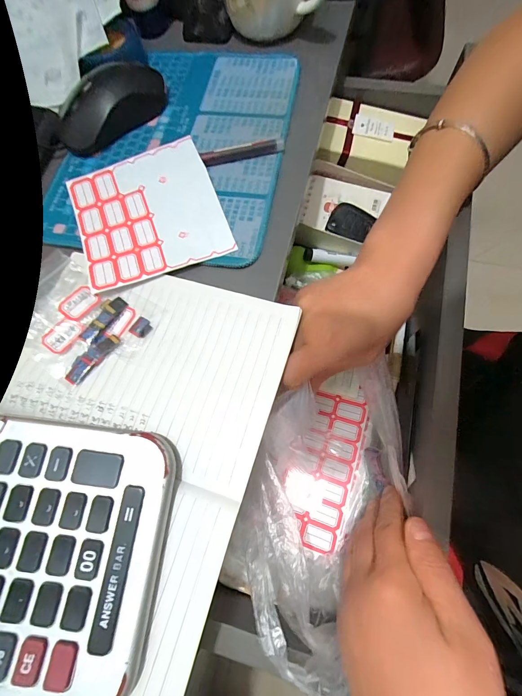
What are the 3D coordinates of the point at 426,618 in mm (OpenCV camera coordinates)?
(86, 141, 159)

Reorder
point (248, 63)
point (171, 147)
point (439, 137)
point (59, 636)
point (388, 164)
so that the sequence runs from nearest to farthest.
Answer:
1. point (59, 636)
2. point (439, 137)
3. point (171, 147)
4. point (248, 63)
5. point (388, 164)

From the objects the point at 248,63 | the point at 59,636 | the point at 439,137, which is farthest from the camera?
the point at 248,63

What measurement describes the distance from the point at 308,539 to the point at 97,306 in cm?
26.2

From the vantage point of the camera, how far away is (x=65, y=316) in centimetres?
22.9

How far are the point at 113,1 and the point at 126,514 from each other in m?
0.455

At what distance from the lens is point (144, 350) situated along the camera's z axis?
22.5 cm

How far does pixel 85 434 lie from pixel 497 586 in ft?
0.956

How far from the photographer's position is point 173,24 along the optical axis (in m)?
0.361

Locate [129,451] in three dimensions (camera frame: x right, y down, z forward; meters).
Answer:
(-0.080, 0.063, 0.186)

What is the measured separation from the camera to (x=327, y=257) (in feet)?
1.148

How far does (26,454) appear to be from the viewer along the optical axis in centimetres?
18.4

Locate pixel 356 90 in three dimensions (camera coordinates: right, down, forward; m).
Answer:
(0.117, -0.318, 0.377)

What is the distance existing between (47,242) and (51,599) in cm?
25.8

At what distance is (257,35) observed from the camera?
32.7 cm

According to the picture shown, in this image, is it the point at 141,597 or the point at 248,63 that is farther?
the point at 248,63

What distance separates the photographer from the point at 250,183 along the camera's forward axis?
0.884ft

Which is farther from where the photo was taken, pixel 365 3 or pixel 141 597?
pixel 365 3

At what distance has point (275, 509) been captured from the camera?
22.2 cm

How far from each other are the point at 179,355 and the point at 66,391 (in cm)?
8.3

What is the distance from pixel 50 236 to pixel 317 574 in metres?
0.369

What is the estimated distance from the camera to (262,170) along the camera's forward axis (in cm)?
27.2
